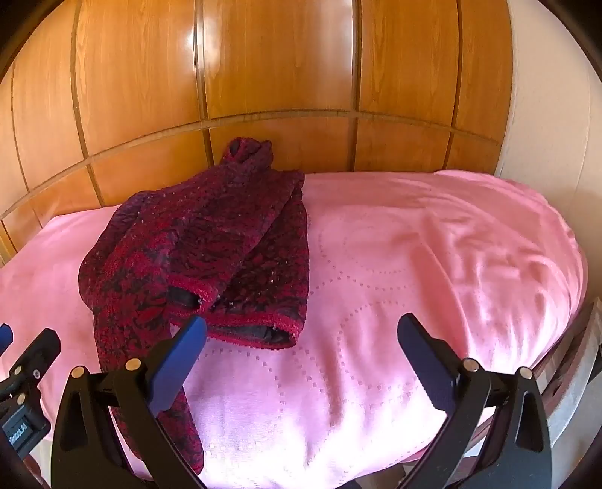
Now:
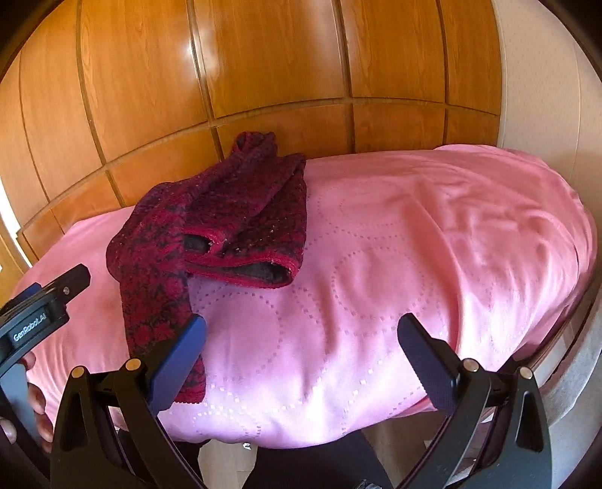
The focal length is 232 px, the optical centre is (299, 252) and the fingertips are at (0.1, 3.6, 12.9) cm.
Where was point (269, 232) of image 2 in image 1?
[268, 281]
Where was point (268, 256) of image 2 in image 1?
[269, 318]
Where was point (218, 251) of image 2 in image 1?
[208, 308]
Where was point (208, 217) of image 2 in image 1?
[195, 258]
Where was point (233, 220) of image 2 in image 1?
[226, 265]
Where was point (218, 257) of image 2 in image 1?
[209, 312]
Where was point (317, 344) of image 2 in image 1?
[321, 416]
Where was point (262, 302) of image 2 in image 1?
[258, 365]
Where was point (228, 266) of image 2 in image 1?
[220, 324]
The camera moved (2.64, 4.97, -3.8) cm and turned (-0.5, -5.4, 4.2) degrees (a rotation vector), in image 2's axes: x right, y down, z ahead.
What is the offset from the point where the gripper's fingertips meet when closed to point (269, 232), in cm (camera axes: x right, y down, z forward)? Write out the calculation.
In image 1: (268, 281)
Lens distortion: small
Corrected for the turn = (268, 281) rotated by (0.5, 5.4, -4.2) degrees = (292, 280)
Parallax in y = 280 − 232 = 48 px
Pixels from centre = 280 − 252 = 28 px
Depth = (focal length × move down − pixels from centre × move ahead) / parallax = (232 × 4.97 − 28 × (-3.8)) / 48 = (1153.04 − (-106.4)) / 48 = 1259.44 / 48 = 26.2 cm
Right of the camera = (x − centre x) × depth / focal length = (269 − 299) × 26.2 / 232 = -3.4 cm
Down from the camera = (y − centre y) × depth / focal length = (232 − 252) × 26.2 / 232 = -2.3 cm
From the fingertips = (right, down, depth) − fingertips = (-3.4, -2.3, 26.2) − (0.1, 3.6, 12.9) = (-3.5, -5.9, 13.3) cm
Between the fingers? no
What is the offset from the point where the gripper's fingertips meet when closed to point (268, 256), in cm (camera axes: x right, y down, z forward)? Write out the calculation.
In image 1: (269, 318)
Lens distortion: small
Corrected for the turn = (269, 318) rotated by (0.5, 5.4, -4.2) degrees = (296, 317)
Parallax in y = 317 − 256 = 61 px
Pixels from centre = 317 − 252 = 65 px
Depth = (focal length × move down − pixels from centre × move ahead) / parallax = (232 × 4.97 − 65 × (-3.8)) / 61 = (1153.04 − (-247)) / 61 = 1400.04 / 61 = 23.0 cm
Right of the camera = (x − centre x) × depth / focal length = (268 − 299) × 23.0 / 232 = -3.1 cm
Down from the camera = (y − centre y) × depth / focal length = (256 − 252) × 23.0 / 232 = 0.4 cm
From the fingertips = (right, down, depth) − fingertips = (-3.1, 0.4, 23.0) − (0.1, 3.6, 12.9) = (-3.2, -3.2, 10.1) cm
Between the fingers? no
